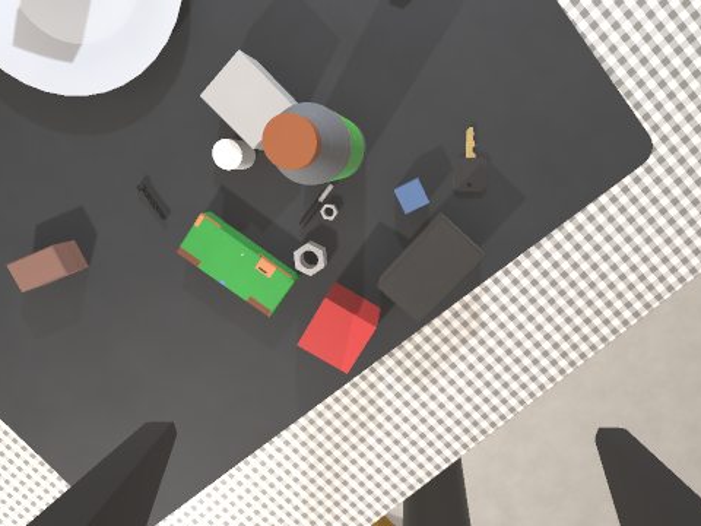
Along the camera's viewing axis, the block at [430, 268] is 0.363 meters out.
Subtracting the depth of the bottle at [304, 143] from that of the cube at [411, 196] gives 0.120 meters.
In the real scene, the nut at [304, 265] and the spot at pixel [652, 177] are separated by 0.306 meters, point to point.
Looking through the camera, the nut at [304, 265] is about 0.409 meters away.
For the spot at pixel [32, 452] versus the spot at pixel [145, 0], the deeper object is the spot at pixel [32, 452].
Along the camera's viewing axis, the plug at [314, 208] is 0.397 meters out.
